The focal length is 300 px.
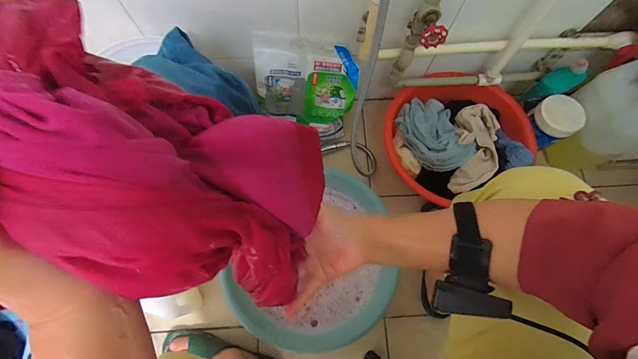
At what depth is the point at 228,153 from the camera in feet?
0.765

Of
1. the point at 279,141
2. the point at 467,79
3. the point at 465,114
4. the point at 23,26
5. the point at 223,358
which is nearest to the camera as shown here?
the point at 23,26

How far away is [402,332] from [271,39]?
75.2 centimetres

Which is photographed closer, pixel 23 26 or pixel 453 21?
pixel 23 26

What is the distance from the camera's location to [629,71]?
63.9cm

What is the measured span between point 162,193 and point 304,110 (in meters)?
0.648

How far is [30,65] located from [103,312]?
0.145 m

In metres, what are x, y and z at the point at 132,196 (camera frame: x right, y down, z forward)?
(-0.093, 0.008, 0.150)

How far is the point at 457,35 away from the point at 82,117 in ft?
2.508

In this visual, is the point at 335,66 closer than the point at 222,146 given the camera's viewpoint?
No

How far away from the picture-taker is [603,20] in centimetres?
67.3

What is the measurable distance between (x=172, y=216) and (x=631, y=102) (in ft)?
2.961

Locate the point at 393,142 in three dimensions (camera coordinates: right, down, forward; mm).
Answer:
(190, -93, 772)

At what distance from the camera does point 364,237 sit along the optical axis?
34.8 centimetres

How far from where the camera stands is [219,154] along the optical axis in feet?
0.754

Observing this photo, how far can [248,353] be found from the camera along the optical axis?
0.663m

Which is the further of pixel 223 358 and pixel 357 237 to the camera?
pixel 223 358

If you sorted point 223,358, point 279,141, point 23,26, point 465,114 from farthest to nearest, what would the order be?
point 465,114 → point 223,358 → point 279,141 → point 23,26

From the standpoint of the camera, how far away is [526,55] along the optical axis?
2.583 ft

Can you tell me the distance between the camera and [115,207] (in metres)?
0.146

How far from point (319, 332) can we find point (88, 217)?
2.038ft

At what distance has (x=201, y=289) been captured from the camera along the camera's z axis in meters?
0.746

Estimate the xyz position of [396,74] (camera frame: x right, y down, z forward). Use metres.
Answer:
(0.185, -0.252, 0.727)
